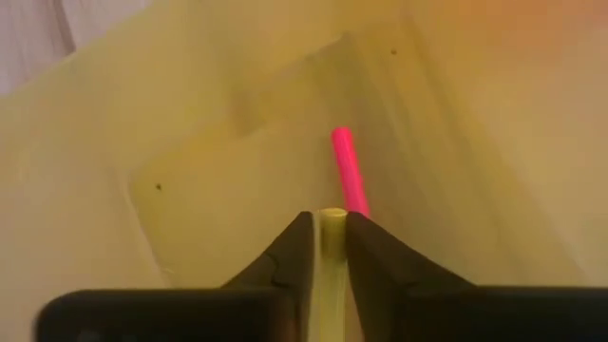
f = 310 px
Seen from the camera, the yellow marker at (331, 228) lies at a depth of 108mm.
